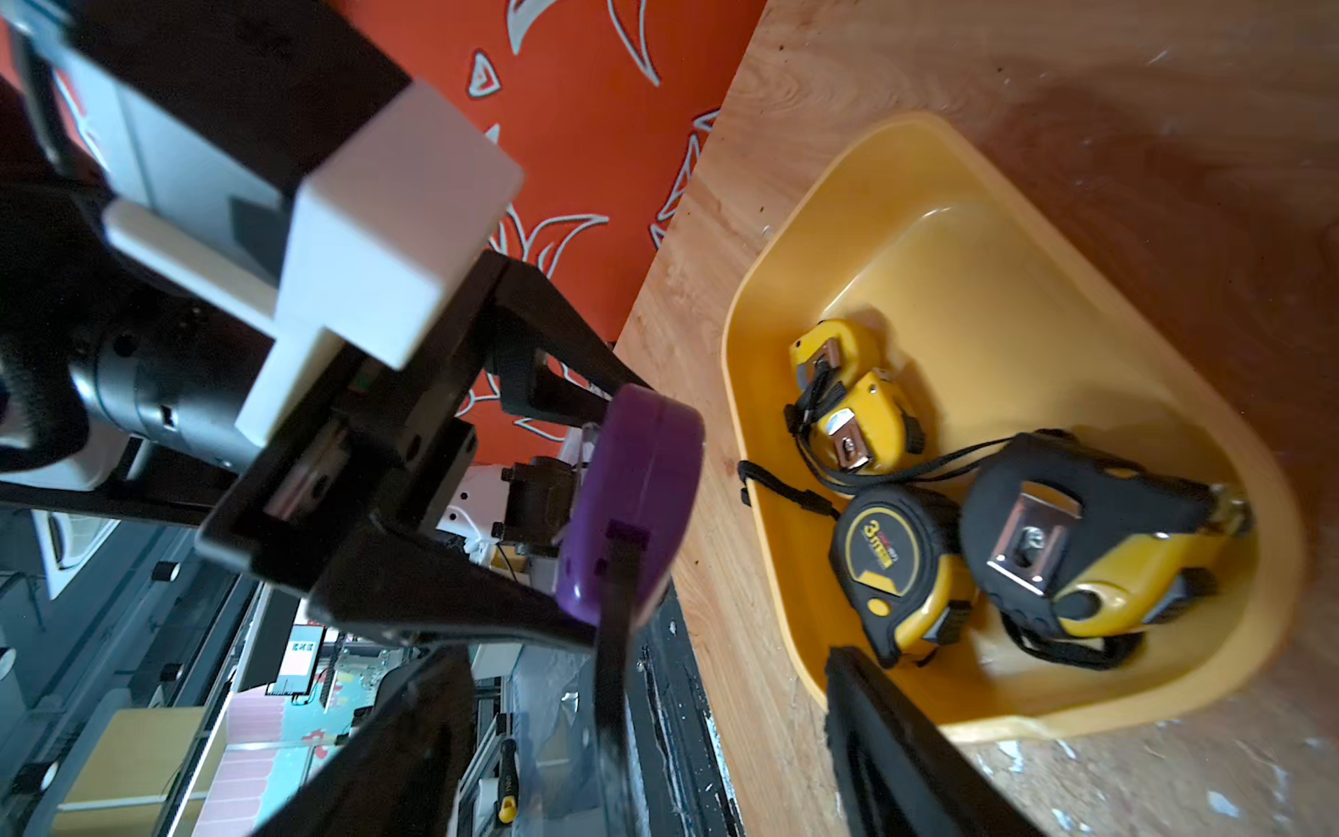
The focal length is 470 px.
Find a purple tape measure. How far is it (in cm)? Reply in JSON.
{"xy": [639, 489], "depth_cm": 11.5}
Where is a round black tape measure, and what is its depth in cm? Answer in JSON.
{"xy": [899, 568], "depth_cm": 20.3}
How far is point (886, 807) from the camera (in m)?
0.080
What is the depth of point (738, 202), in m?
0.472
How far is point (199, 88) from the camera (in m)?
0.063
